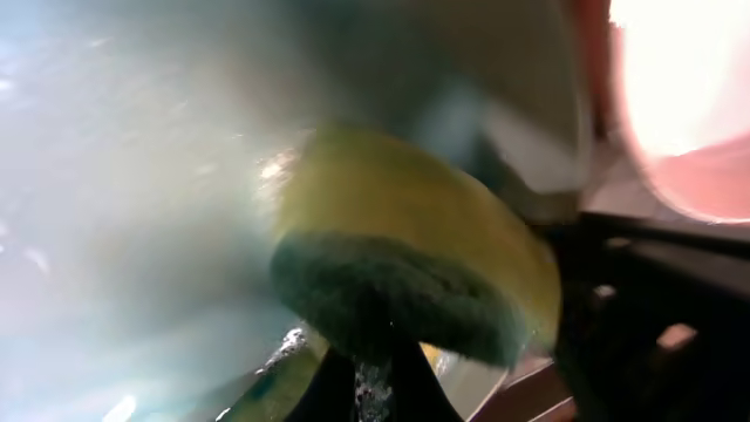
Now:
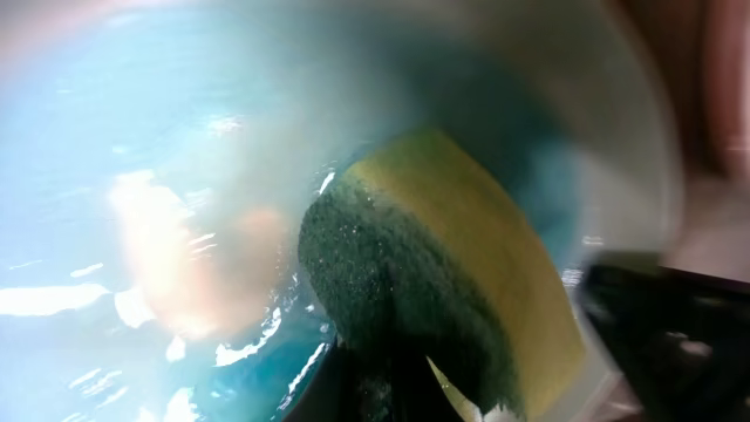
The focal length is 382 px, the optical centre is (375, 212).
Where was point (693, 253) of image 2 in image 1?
[603, 197]
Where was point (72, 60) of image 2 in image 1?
out of view
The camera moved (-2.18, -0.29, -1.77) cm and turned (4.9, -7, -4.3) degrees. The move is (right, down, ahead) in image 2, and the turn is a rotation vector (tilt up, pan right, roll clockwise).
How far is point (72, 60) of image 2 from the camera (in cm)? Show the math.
Same point in image 1: out of view, so can't triangulate
Depth ~ 6.2 cm
